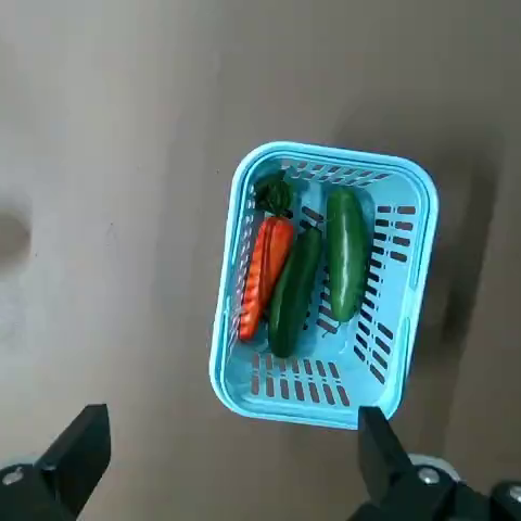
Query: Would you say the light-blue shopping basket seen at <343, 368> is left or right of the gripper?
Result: right
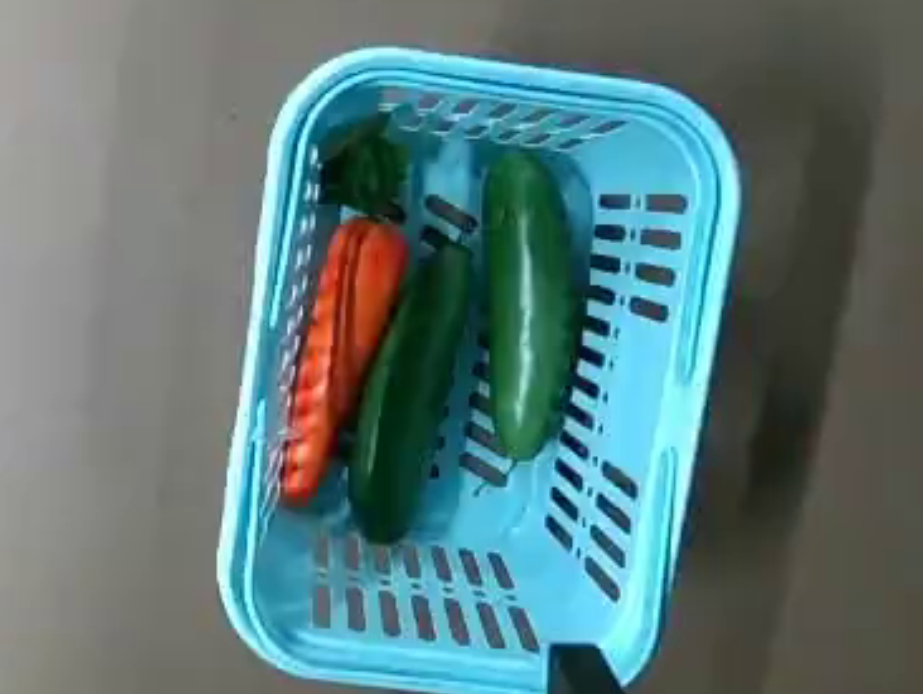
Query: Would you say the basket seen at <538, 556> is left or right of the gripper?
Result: right
